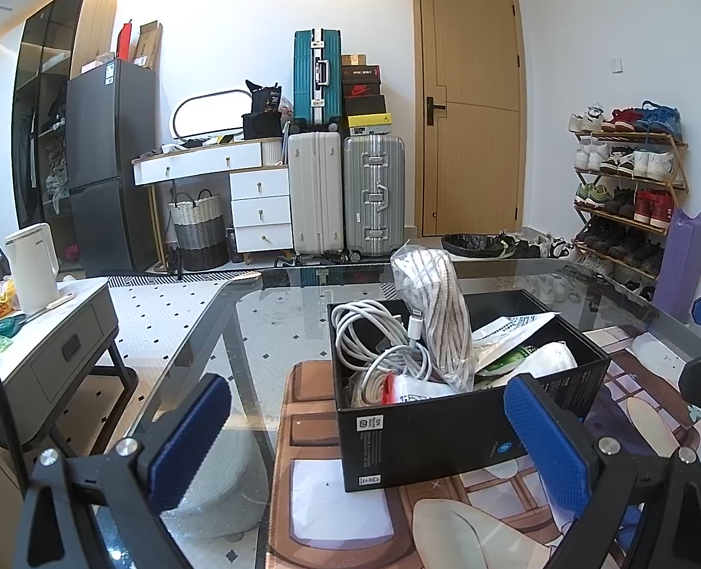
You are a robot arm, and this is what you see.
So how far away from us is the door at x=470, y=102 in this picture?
1972mm

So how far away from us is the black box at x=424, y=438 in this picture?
152mm

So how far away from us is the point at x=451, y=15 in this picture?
1677mm

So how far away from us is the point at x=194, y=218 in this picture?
1713mm

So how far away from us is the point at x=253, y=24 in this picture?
1629mm

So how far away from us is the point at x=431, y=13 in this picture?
1675mm

